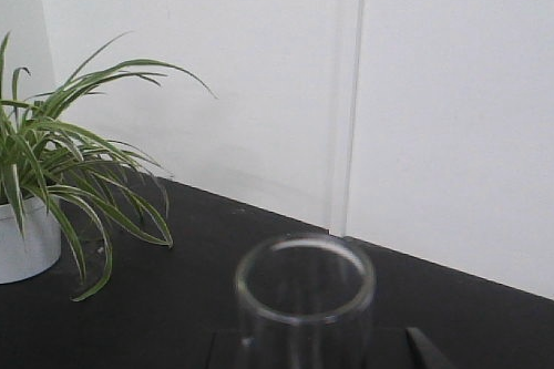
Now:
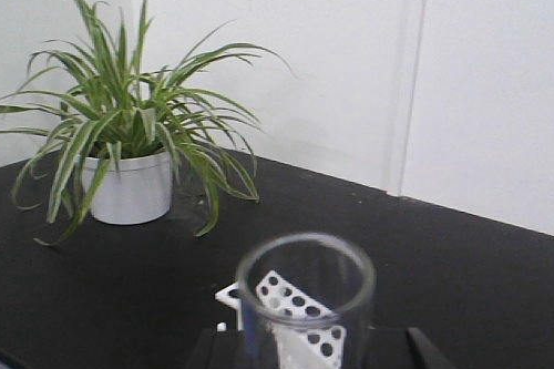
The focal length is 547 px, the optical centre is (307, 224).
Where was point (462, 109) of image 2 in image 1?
[410, 137]
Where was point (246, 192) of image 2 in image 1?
[158, 235]
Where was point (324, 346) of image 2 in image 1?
moved
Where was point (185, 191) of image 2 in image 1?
[82, 234]
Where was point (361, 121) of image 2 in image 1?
[298, 148]
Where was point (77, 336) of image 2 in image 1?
out of view
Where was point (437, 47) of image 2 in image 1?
[378, 63]
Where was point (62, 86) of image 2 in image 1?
out of view
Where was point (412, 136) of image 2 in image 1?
[355, 168]
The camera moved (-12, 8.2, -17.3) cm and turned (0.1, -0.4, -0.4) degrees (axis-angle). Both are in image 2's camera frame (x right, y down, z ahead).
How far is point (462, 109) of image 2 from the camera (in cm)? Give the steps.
Match in image 1: (410, 137)
Lens distortion: small
Without the rotation = (410, 137) rotated by (-0.1, 0.4, 0.4) degrees = (415, 139)
Shift in x = 415 - 462 = -47 px
Pixels from centre = 415 - 307 = 108 px
Depth = (focal length * move right - pixels from centre * move ahead) / shift = (547 * (-12) - 108 * (-17.3)) / (-47) = (-6564 - (-1868.4)) / (-47) = -4695.6 / (-47) = 99.9 cm
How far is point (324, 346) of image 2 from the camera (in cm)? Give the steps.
Match in image 1: it moved, so can't triangulate
Depth: about 9.0 cm
